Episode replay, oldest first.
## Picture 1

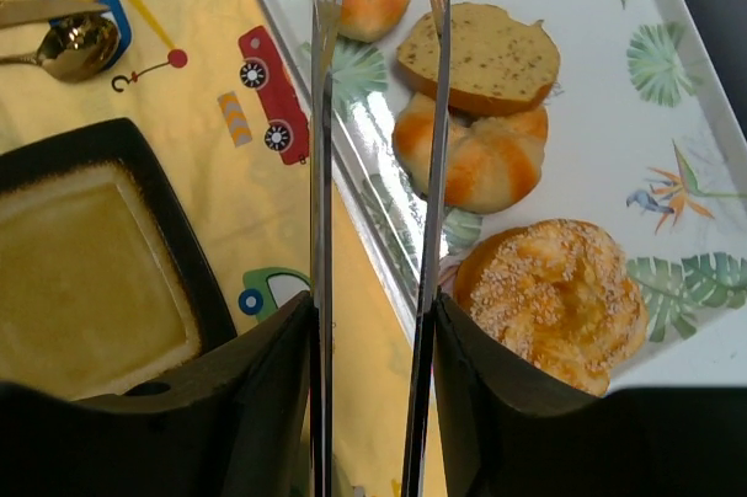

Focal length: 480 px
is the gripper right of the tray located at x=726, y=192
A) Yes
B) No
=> B)
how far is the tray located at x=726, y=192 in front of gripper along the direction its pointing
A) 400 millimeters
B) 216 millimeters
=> B)
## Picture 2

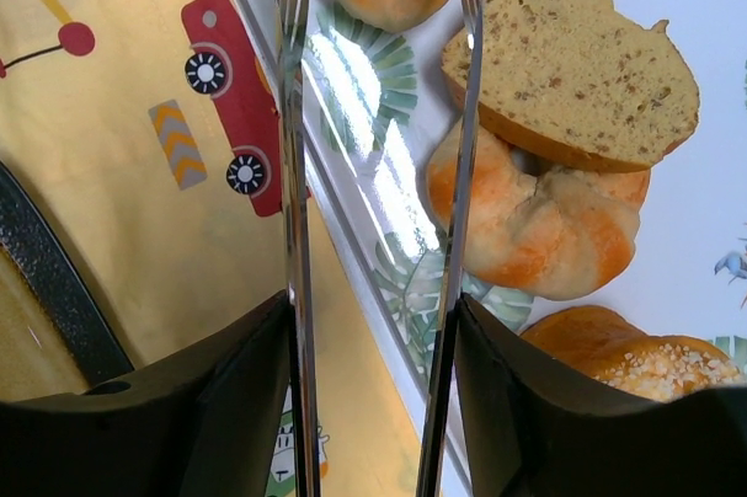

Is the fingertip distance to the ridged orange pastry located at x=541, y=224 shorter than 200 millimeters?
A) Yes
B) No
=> A)
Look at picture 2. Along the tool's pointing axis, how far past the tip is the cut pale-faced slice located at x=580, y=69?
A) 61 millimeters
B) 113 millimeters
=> B)
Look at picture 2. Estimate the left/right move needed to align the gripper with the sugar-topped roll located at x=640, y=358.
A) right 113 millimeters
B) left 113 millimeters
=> A)
